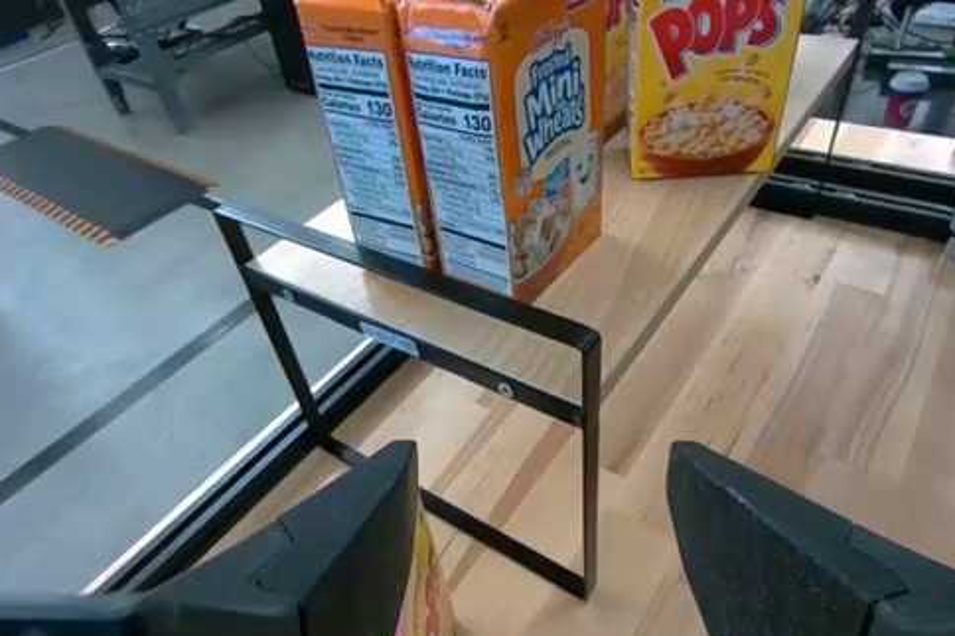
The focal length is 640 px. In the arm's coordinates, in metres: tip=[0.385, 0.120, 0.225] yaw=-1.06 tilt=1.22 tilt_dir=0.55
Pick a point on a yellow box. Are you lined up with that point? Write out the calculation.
Yellow box: pixel (421, 633)
Going straight down, the gripper lands: below the picture
Offset right in the picture ≈ -0.054 m
Offset up in the picture ≈ 0.041 m
Picture right, in the arm's axes = (cos(yaw), sin(yaw)) = (cos(-1.06), sin(-1.06)) = (0.489, -0.872)
Picture up, in the arm's axes = (-sin(yaw), cos(yaw)) = (0.872, 0.489)
Move = offset right × picture right + offset up × picture up = -0.054 × (0.489, -0.872) + 0.041 × (0.872, 0.489) = (0.009, 0.067) m
Goal = tip + move = (0.385, 0.120) + (0.009, 0.067) = (0.394, 0.187) m
Distance to move = √(0.009² + 0.067²) = 0.068 m
Lined up (within 0.02 m)? 0.068 ≥ 0.02, so no
